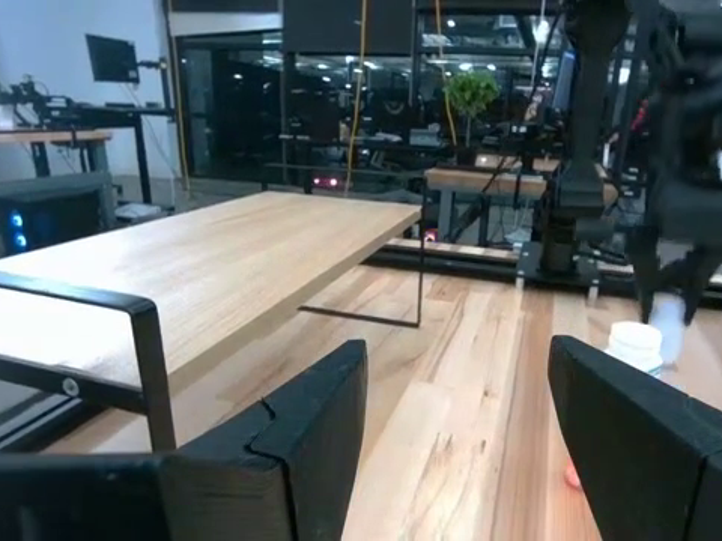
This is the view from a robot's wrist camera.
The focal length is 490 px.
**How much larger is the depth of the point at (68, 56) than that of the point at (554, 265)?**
3.01 m.

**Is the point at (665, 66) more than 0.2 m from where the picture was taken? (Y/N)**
Y.

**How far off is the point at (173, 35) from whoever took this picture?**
3.83 m.

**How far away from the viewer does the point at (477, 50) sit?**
3.13 m.

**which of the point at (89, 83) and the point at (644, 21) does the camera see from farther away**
The point at (89, 83).

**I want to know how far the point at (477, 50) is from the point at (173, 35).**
2.29 m.

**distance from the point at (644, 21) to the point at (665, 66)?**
0.07 m.

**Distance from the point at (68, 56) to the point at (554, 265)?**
4.14 m.

